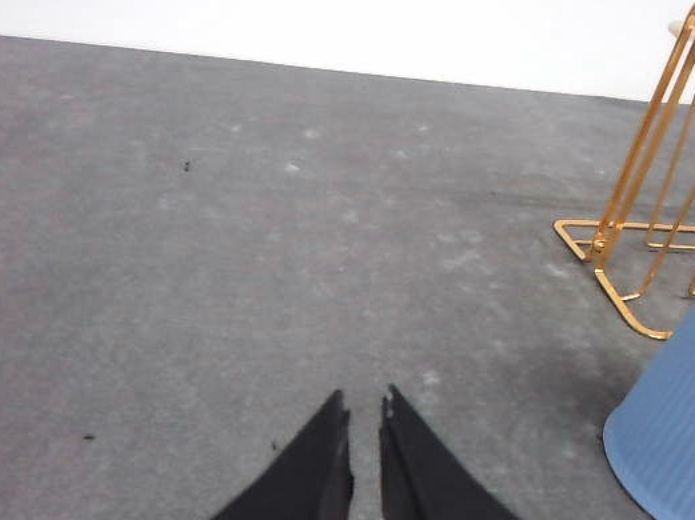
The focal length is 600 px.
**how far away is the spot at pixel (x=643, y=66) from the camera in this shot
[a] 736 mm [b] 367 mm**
a

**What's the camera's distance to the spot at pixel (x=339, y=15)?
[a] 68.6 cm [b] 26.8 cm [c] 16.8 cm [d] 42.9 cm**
a

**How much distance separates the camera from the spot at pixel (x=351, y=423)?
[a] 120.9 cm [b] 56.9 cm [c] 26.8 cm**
c

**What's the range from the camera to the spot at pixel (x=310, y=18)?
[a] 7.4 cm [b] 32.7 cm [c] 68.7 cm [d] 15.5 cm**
c

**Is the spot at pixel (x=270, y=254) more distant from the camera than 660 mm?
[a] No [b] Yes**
a

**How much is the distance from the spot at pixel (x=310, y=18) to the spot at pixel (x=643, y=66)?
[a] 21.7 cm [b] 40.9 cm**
b

